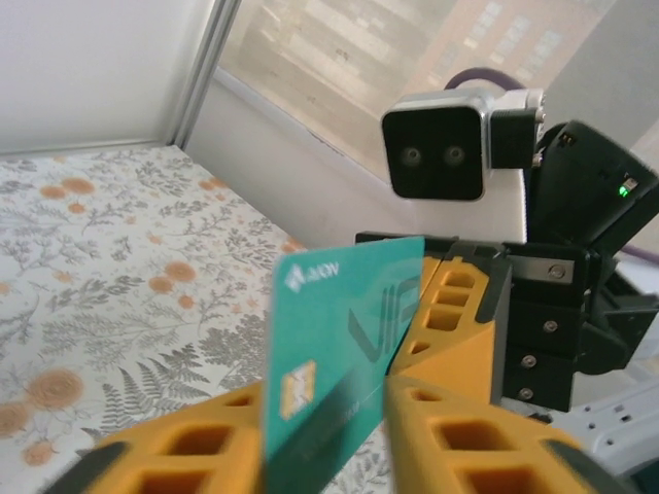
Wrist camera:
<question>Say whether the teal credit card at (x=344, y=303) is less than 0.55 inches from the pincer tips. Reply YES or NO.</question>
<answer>NO</answer>
